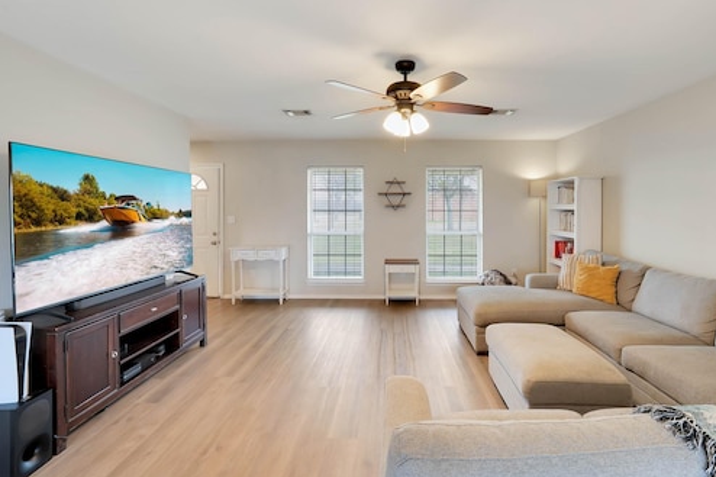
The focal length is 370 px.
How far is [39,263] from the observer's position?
90.4 inches

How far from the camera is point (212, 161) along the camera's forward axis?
5832 mm

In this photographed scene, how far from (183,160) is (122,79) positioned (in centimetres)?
126

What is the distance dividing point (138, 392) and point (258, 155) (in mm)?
3663

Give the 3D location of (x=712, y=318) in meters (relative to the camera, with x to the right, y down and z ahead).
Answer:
(2.46, 0.55, 2.42)

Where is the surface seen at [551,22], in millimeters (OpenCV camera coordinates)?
(1080, -1202, 1880)

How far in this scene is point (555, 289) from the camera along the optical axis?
405 cm

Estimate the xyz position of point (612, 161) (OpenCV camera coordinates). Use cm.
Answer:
(296, -90, 399)

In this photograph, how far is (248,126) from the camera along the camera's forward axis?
15.4 feet

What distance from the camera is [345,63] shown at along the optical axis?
8.23 ft

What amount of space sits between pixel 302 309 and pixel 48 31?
3.91m

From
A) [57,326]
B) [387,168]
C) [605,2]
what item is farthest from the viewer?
[387,168]

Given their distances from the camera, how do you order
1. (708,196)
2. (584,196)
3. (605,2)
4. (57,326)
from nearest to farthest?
(605,2) < (57,326) < (708,196) < (584,196)

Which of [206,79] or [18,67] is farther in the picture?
[206,79]

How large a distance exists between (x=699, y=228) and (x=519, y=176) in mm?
2843

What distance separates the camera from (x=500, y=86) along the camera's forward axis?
296 centimetres

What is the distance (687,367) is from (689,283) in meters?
1.04

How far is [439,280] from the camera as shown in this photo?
5.72 metres

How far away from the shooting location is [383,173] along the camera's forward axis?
18.5 feet

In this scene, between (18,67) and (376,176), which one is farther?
(376,176)

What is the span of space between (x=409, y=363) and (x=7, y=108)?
11.2ft

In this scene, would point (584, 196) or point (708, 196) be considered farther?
point (584, 196)

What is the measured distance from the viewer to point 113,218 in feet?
9.38
